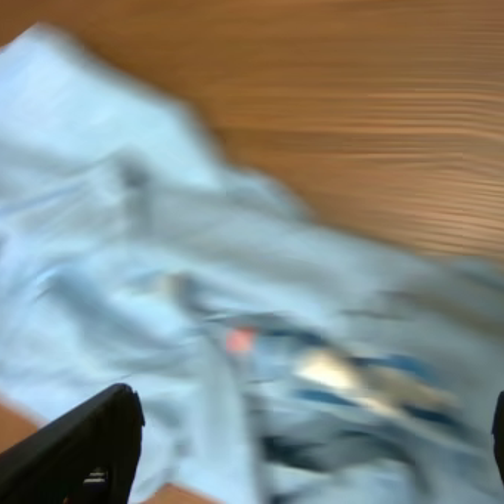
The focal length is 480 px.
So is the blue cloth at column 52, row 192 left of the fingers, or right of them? left
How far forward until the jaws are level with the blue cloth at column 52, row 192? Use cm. 26.3 cm
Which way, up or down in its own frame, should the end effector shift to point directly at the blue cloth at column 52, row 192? down
